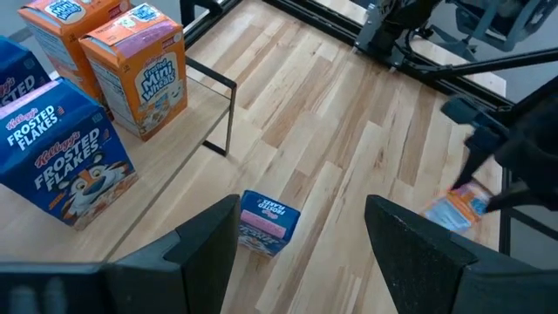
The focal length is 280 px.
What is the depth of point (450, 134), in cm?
64.1
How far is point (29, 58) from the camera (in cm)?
20.7
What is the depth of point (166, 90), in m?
0.290
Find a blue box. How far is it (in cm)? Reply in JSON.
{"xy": [268, 217], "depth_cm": 32.8}
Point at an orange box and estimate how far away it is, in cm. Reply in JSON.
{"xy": [134, 47], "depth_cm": 22.3}
